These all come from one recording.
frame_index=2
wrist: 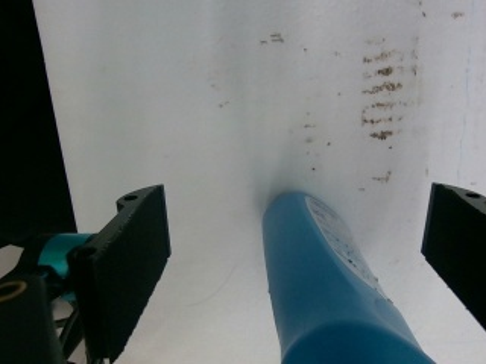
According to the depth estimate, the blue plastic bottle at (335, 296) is 4.7in from the camera.
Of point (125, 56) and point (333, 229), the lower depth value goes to point (333, 229).
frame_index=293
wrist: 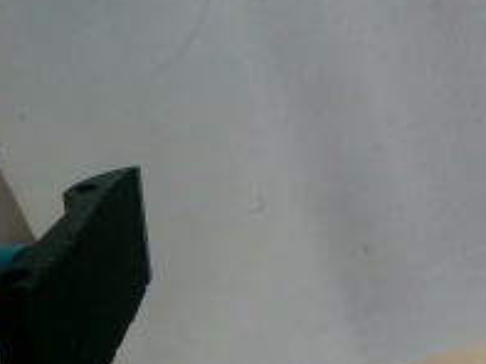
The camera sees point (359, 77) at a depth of 8.8in.
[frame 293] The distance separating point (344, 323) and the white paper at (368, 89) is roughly 4.4in.
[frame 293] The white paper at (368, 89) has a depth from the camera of 8.9in.
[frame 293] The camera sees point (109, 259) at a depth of 3.6in.
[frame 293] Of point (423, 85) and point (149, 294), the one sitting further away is point (149, 294).
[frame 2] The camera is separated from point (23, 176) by 14.3in.
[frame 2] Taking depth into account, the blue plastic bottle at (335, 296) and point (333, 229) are 3.4in apart.
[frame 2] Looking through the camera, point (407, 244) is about 10.3in away.
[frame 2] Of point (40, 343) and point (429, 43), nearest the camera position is point (40, 343).
